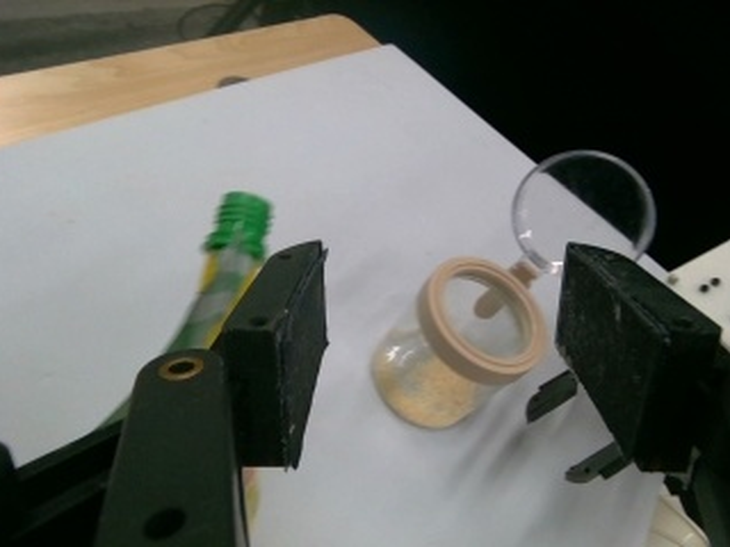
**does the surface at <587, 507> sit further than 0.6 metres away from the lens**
no

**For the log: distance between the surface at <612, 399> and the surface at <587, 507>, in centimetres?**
31.4 centimetres

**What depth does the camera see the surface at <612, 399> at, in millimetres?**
84 millimetres

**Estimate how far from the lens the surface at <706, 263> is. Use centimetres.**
25.9 centimetres

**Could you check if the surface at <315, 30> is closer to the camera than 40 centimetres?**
no

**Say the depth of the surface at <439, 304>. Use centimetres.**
27.6 centimetres

